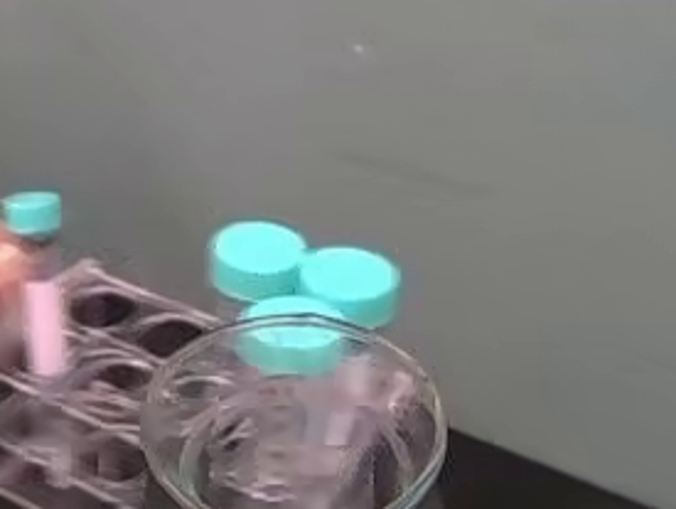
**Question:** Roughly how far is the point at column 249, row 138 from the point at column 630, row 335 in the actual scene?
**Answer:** 32.2 centimeters

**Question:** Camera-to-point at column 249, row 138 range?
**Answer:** 79.0 centimeters

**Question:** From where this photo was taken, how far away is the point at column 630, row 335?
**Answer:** 72.7 centimeters

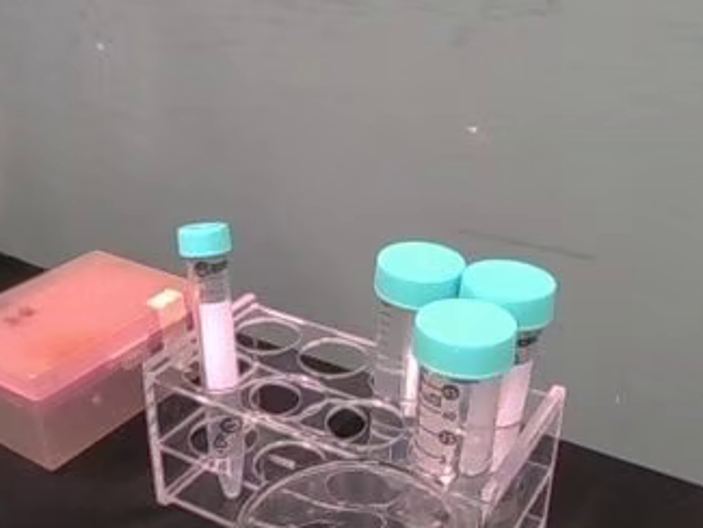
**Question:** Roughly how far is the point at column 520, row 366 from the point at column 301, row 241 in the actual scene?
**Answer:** 53.0 centimeters

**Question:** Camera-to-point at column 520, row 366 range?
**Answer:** 31.5 centimeters

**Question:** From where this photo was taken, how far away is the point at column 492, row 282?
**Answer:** 31.2 centimeters

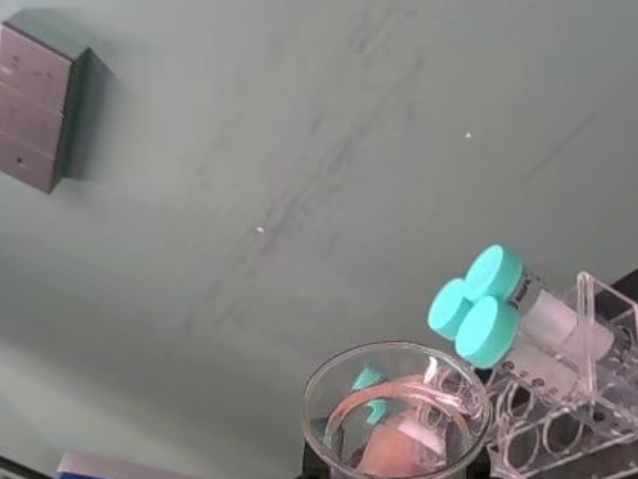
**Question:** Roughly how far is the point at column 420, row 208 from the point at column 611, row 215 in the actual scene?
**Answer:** 23.2 centimeters

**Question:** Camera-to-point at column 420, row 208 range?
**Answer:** 78.4 centimeters

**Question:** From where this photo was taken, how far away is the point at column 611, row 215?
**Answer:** 71.2 centimeters

